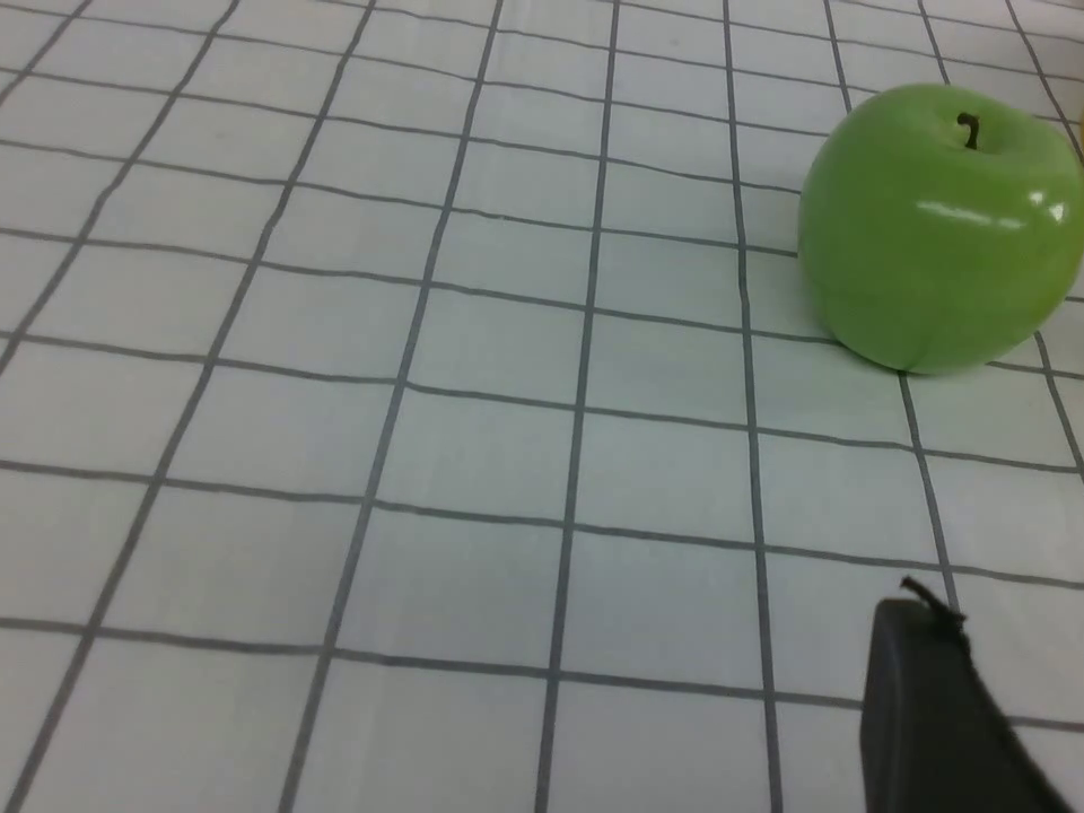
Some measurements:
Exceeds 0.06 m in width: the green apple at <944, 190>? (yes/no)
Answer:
Yes
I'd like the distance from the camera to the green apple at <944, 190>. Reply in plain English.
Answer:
Its depth is about 0.262 m.
